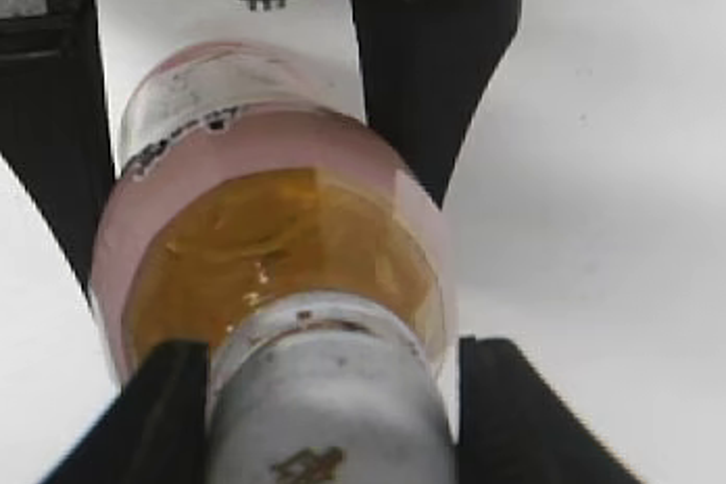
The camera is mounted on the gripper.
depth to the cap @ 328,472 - 112 mm.
